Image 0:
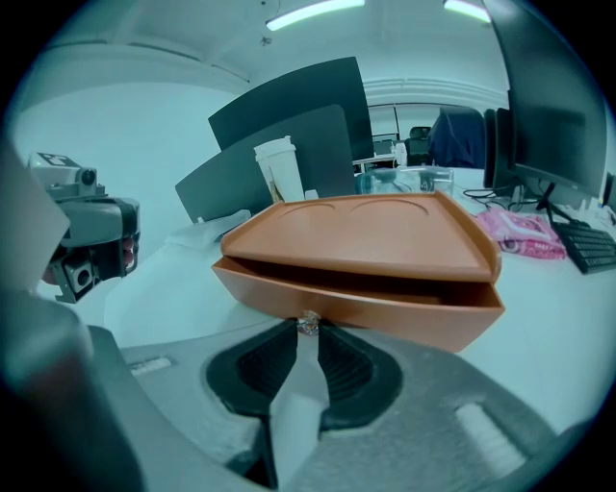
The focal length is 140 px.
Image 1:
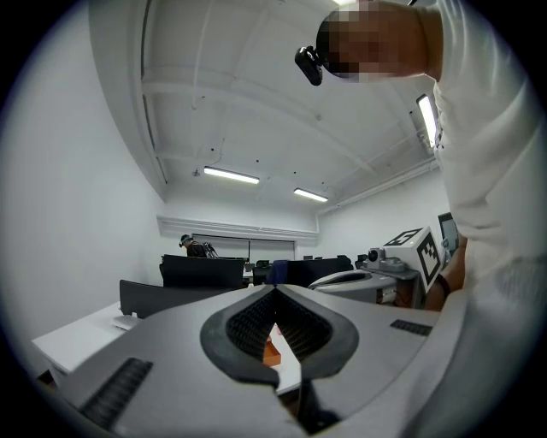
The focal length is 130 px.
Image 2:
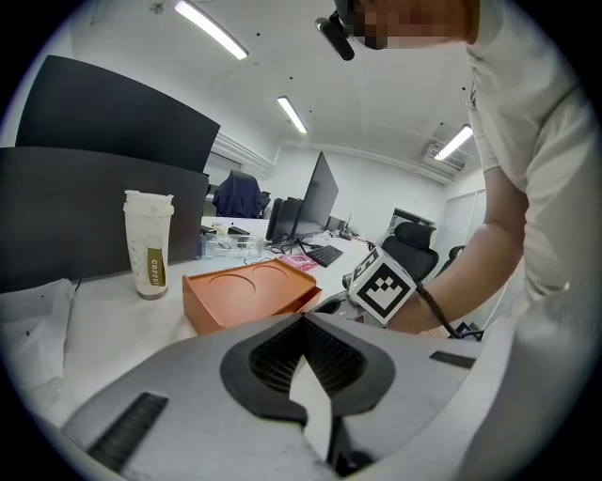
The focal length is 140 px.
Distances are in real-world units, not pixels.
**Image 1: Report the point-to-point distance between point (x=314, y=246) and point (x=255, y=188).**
Looks like 3.256 m.

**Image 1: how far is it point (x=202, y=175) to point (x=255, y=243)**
That's roughly 2.735 m.

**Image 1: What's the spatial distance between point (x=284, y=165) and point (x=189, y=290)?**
~3.300 m

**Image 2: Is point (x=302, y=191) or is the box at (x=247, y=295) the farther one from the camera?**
I think point (x=302, y=191).

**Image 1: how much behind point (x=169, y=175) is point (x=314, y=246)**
I'd say 1.980 m.

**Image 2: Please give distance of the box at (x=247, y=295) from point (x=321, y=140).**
About 4.714 m.

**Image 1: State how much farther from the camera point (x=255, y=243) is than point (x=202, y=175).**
Depth difference is 1.066 m.

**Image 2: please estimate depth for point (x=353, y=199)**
Looks like 3.636 m.

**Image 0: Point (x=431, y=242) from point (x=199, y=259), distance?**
roughly 0.453 m

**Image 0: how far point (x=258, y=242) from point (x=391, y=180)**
Roughly 0.396 m in a straight line.

